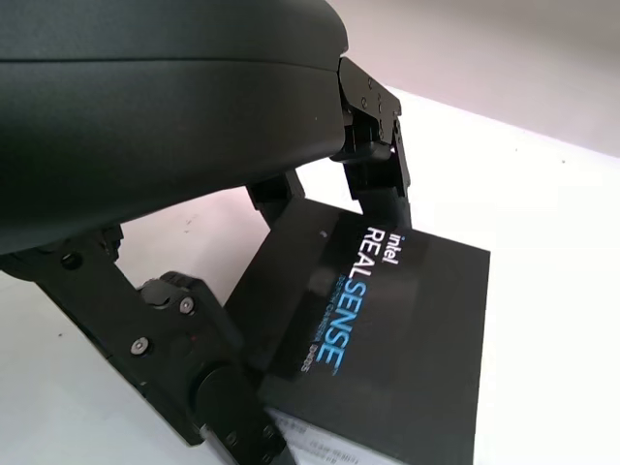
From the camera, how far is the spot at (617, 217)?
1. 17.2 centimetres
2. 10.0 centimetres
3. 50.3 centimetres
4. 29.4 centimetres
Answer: 4
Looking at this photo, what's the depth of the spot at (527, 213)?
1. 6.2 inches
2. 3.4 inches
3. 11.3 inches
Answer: 3
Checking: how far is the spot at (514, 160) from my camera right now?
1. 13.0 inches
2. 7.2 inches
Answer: 1
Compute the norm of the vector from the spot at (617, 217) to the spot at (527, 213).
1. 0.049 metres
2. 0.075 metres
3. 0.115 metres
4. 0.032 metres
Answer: 2
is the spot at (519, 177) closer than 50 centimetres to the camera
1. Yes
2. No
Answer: 1
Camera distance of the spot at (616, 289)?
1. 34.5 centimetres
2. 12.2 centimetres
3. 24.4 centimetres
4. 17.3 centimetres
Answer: 3
